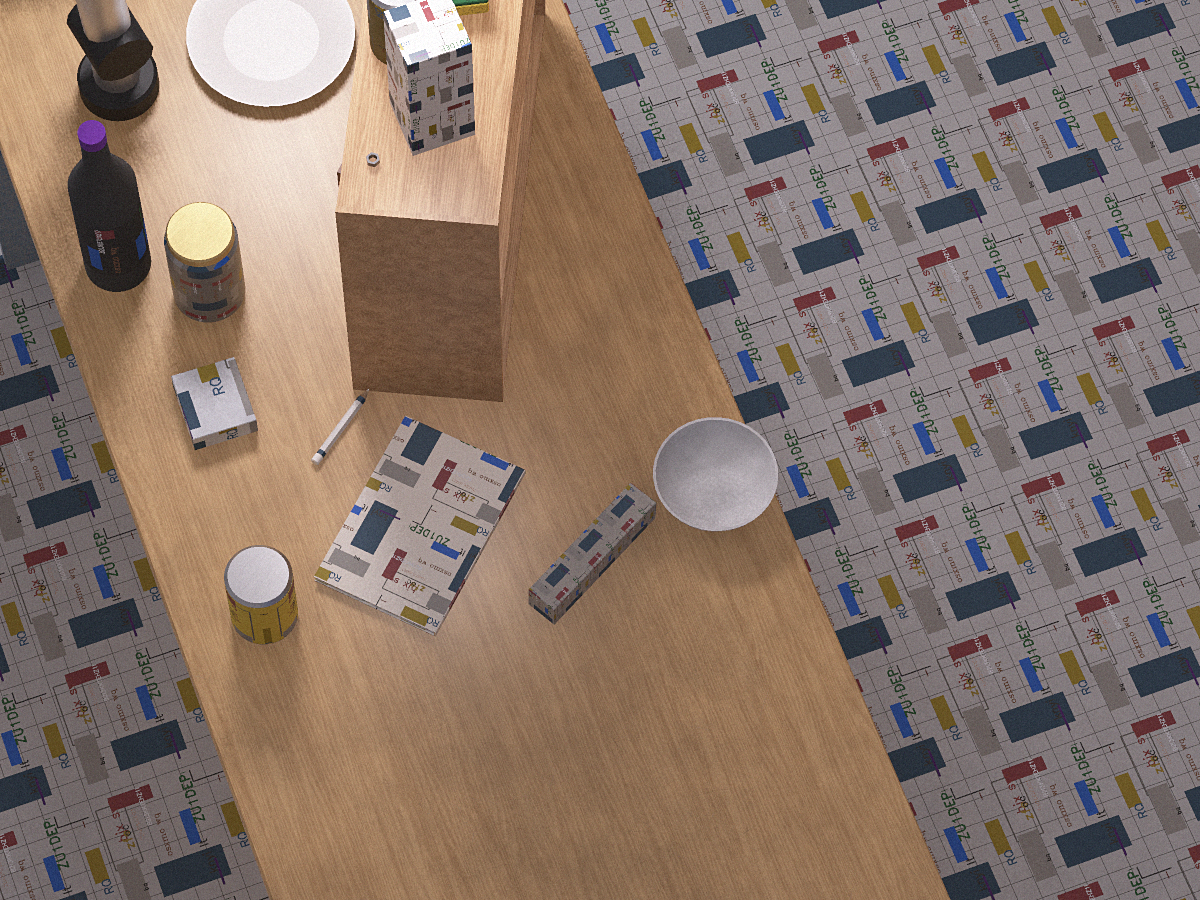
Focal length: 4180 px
Query: Estimate the distance that separates the box at 429,73 and the pencil at 339,428. Answer in metres. Just the number.
Result: 0.59
Query: How far into the scene is the pencil at 339,428, counting from the camera in metres? Just the number.
Result: 4.68
Query: How far do you reckon the bowl at 715,474 is from the spot at 747,409 in metres? Just the number.
Result: 0.82
Query: Which one's further back, the spot at 10,515 or the bowl at 715,474?
Result: spot at 10,515
Query: Length of the straight line joining the plate at 270,47 and the spot at 222,150 in metres? Just the number.
Result: 0.15
Query: Please tell me the depth of the plate at 270,47 as seen from the camera. Answer in metres. Just the number.
Result: 4.89
Query: Say the depth of the box at 429,73. Answer in metres. Just the number.
Result: 4.22
Query: Checking: how far is the spot at 222,150 from my camera right now in metres? Just the number.
Result: 4.84
